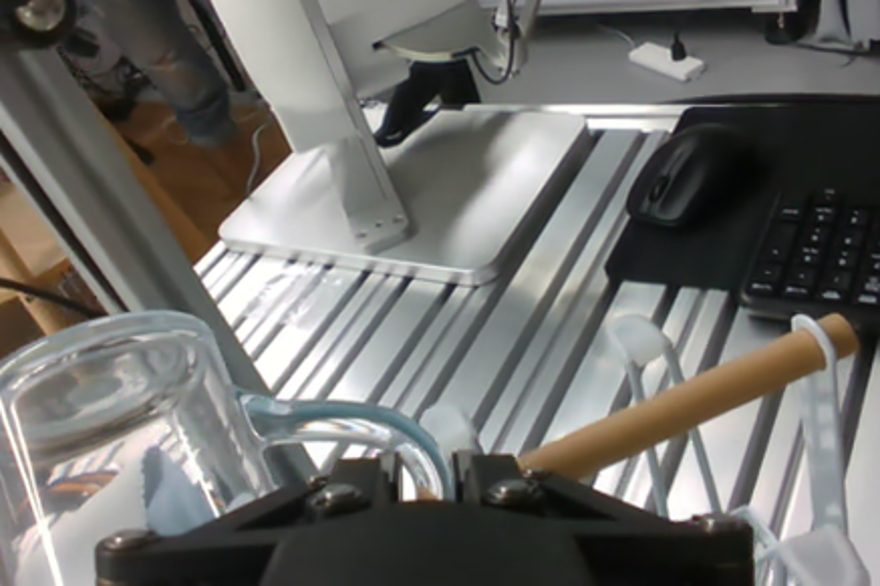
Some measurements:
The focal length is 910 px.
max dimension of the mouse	95 millimeters
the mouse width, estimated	59 millimeters
